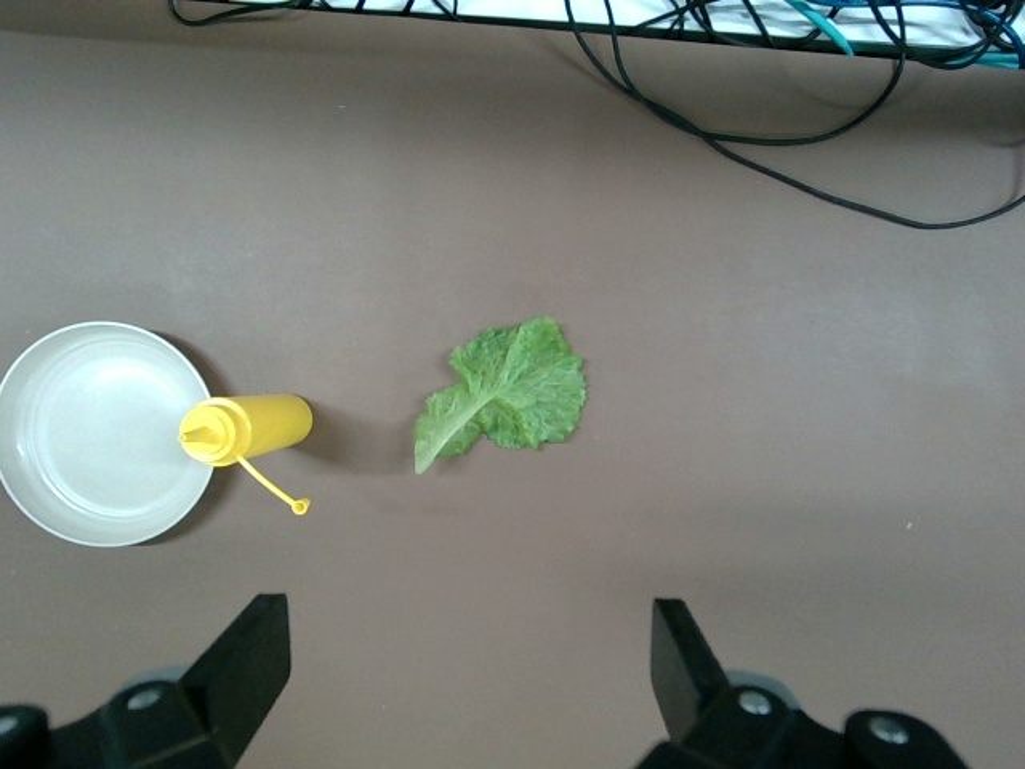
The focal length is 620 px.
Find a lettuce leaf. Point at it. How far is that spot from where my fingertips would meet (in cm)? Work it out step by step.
Where the fingertips would meet: at (475, 613), depth ≈ 16.4 cm
Lettuce leaf: at (518, 393), depth ≈ 54.3 cm
Forward = object depth - fingertip depth = 54.3 - 16.4 = 37.9 cm
Right of the fingertips ≈ 1.2 cm
Down from the fingertips ≈ -5.5 cm
Straight-line distance = sqrt(forward^2 + right^2 + down^2) = sqrt(37.9^2 + 1.2^2 + (-5.5)^2) = 38.3 cm
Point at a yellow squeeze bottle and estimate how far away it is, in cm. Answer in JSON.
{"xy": [226, 431], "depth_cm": 41.1}
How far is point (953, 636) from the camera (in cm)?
57.0
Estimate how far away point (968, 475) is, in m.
0.566
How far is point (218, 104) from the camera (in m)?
0.555
